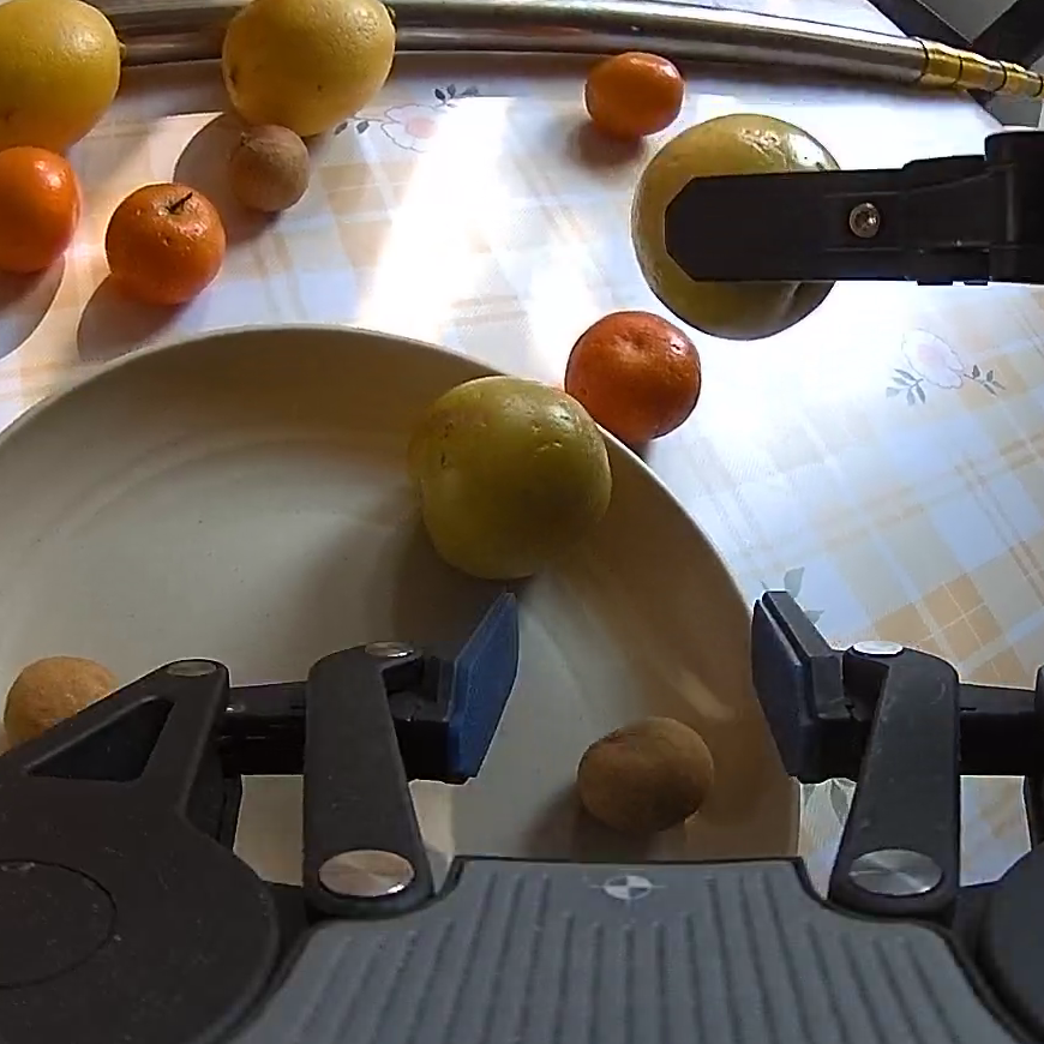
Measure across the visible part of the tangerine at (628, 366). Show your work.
Actual size ≈ 3.7 cm
Edges: (589, 328), (685, 420)
Size in the image = √((685 - 589)² + (420 - 328)²) = 133 px
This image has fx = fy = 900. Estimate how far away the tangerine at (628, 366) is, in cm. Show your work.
Depth = focal length · actual size / size in the image = 900 · 3.7 / 133 = 25.0 cm
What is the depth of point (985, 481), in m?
0.312
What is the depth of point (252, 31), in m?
0.252
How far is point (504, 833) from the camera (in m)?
0.176
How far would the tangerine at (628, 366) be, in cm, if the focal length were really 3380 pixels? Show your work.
Depth = focal length · actual size / size in the image = 3380 · 3.7 / 133 = 94.0 cm
